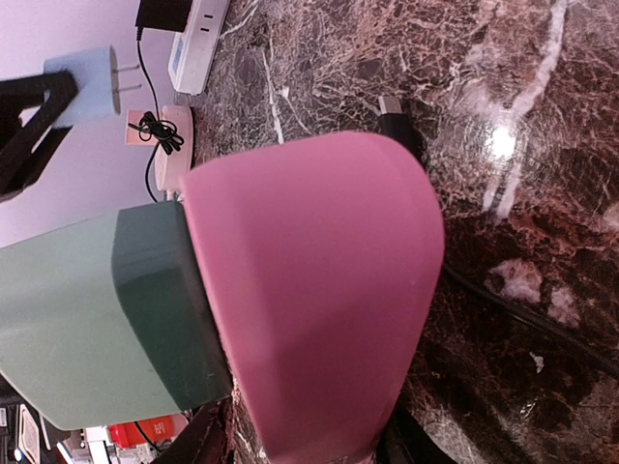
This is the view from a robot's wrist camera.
Hey, which is nearer the camera, the bright glare near (504, 140) or the pink socket near (319, 290)? Tell me briefly.
The pink socket, it seems.

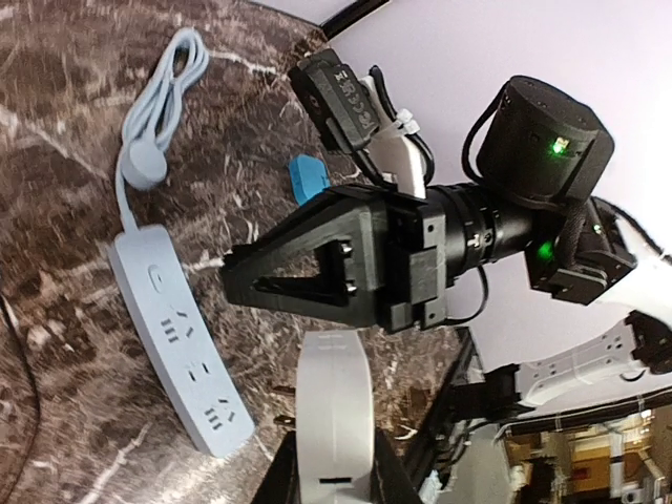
Hey, which is nearer the camera, the plug near (334, 404) or the strip near (184, 347)? Tell me briefly.
The plug, it seems.

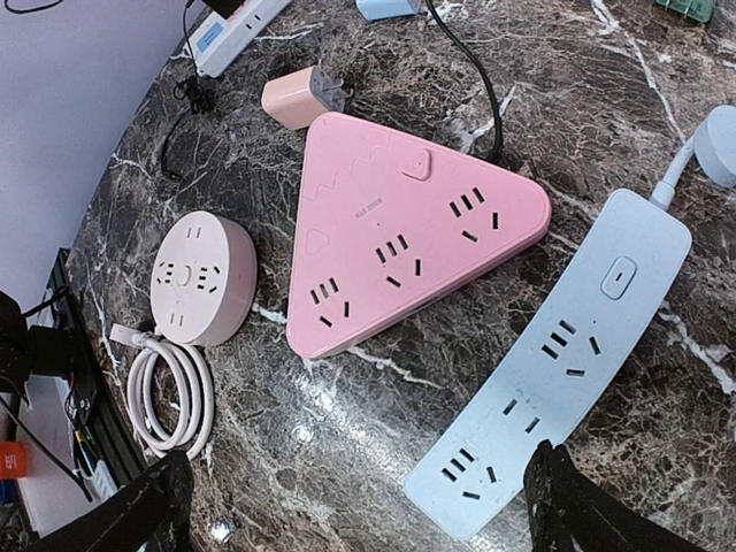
Hey, which is nearer the camera, the pale blue strip near (553, 369) or the point at (529, 148)? Tell me briefly.
The pale blue strip near (553, 369), it seems.

